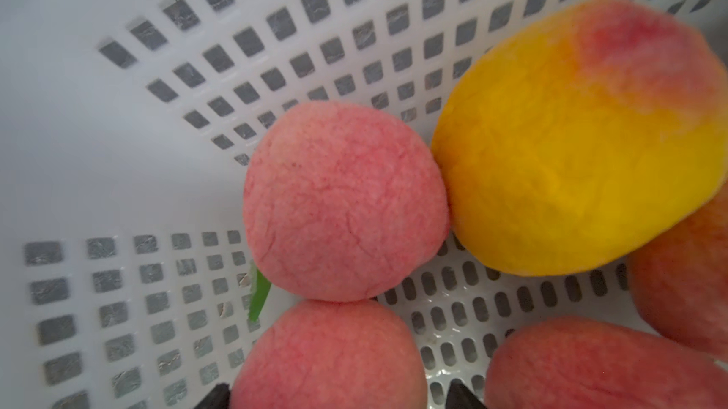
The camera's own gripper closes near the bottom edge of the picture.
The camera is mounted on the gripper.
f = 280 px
Compared with the jaws, the white basket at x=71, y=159 is off to the left.
Along the gripper's pointing direction, the white basket lies ahead of the fingertips by 0.025 m.
The peach at x=331, y=400 lies roughly 0.021 m from the fingertips.
